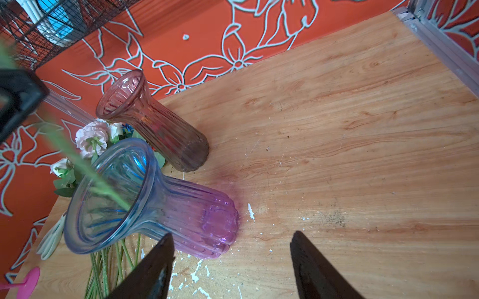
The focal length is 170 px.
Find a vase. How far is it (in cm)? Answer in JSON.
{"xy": [185, 209], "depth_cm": 20.3}
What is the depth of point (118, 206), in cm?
18.5
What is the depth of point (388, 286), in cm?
20.4
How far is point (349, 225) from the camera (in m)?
0.246
